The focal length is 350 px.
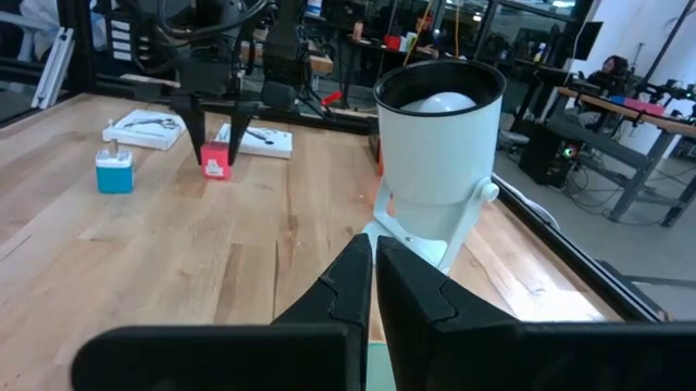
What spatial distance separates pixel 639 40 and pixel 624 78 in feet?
2.430

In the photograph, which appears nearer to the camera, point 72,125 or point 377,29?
point 72,125

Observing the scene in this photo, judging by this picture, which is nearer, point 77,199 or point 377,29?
point 77,199

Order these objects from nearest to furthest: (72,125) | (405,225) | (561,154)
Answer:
(405,225)
(72,125)
(561,154)

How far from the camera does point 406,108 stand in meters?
0.336

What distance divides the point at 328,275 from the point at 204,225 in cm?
32.4

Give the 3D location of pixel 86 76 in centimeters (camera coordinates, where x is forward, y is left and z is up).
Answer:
(63.5, 46.8, 21.5)

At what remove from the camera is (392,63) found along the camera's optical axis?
140.22 inches

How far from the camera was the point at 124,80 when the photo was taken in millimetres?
685

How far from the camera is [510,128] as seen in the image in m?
3.759

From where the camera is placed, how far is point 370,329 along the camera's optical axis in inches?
11.45

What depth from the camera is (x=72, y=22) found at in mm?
591

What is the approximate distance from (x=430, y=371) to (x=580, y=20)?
452.5 cm

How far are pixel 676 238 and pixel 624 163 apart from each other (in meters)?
0.723

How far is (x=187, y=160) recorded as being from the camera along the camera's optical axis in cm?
49.0

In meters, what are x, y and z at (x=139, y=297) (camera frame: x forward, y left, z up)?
(0.272, 0.159, -0.079)

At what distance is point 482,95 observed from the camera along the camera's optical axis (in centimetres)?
30.3
